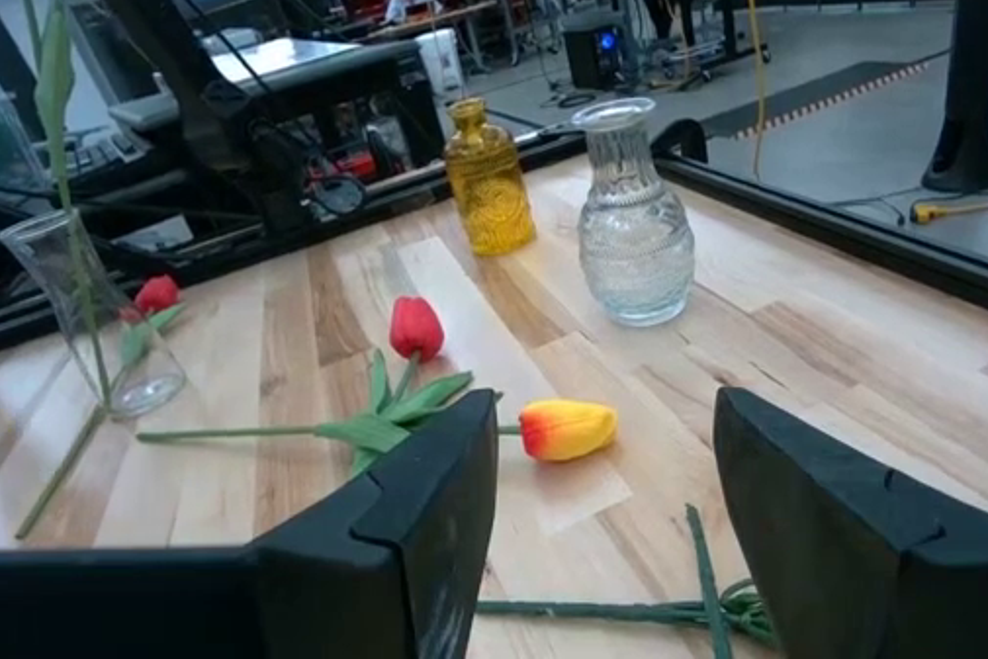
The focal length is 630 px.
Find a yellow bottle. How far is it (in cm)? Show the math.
Position in the image: (482, 151)
Opposite edges: (467, 101), (504, 251)
Apparent span = √((504 - 467)² + (251 - 101)²) = 154 px
Actual span ≈ 13.0 cm
Distance from the camera = focal length · actual span / apparent span = 630 · 13.0 / 154 = 53.2 cm
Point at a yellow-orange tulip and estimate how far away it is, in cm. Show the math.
Position in the image: (568, 427)
Opposite edges: (521, 430), (615, 430)
Apparent span = 615 - 521 = 94 px
Actual span ≈ 4.6 cm
Distance from the camera = focal length · actual span / apparent span = 630 · 4.6 / 94 = 30.8 cm
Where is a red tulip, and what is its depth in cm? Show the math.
Position in the image: (415, 337)
Opposite edges: (392, 329), (441, 329)
Apparent span = 441 - 392 = 49 px
Actual span ≈ 3.2 cm
Distance from the camera = focal length · actual span / apparent span = 630 · 3.2 / 49 = 41.1 cm
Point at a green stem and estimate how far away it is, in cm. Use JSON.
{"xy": [145, 437], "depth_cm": 41.6}
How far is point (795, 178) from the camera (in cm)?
298.3
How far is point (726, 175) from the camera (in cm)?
57.4
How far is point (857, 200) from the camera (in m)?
2.638
